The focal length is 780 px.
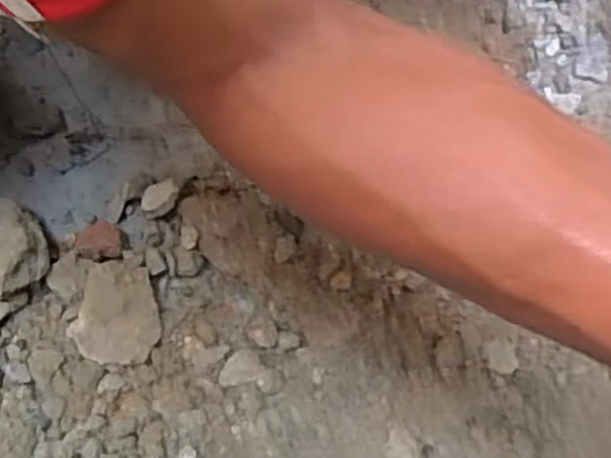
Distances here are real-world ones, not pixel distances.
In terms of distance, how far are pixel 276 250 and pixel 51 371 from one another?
16.6 centimetres

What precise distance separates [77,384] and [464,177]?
0.30 meters

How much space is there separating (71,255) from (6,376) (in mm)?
87

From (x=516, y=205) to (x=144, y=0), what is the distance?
13.9cm

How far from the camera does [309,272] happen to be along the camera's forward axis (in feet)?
1.73

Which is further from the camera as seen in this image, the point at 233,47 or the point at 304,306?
the point at 304,306

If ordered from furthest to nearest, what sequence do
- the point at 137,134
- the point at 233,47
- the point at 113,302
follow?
the point at 137,134 > the point at 113,302 > the point at 233,47

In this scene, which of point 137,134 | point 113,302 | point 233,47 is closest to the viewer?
point 233,47

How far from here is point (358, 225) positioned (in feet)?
0.96

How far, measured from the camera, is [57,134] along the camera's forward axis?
0.53 metres

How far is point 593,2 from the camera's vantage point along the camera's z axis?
2.099ft

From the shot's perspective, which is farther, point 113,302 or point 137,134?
point 137,134

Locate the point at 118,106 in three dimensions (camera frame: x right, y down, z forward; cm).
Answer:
(-13.5, -8.8, 54.7)

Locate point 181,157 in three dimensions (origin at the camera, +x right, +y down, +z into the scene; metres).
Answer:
(-0.088, -0.050, 0.541)

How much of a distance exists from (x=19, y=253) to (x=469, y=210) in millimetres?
289

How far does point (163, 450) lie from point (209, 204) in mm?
156

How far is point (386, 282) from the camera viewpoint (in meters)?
0.54

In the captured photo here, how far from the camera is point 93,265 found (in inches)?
19.31

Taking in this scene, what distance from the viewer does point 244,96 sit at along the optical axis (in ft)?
0.93

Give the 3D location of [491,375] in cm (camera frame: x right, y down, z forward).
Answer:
(11.0, 9.1, 54.1)

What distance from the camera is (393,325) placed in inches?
21.04

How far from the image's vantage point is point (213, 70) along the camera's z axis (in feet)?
0.91

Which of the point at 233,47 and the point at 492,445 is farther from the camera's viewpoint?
the point at 492,445
